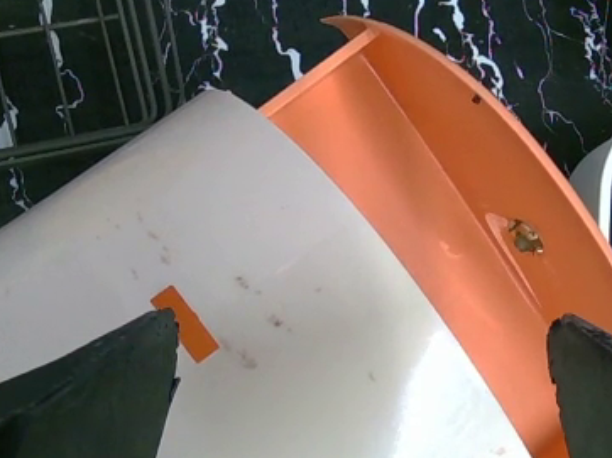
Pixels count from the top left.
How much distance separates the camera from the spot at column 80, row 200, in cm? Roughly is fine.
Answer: I'd say 21 cm.
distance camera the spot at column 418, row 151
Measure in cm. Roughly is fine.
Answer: Estimated at 26 cm.
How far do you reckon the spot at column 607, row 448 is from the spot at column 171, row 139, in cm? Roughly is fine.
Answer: My estimate is 16 cm.
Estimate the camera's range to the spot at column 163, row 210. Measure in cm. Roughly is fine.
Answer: 19 cm from the camera.
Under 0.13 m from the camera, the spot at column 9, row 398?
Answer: yes
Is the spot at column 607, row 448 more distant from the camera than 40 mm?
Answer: yes
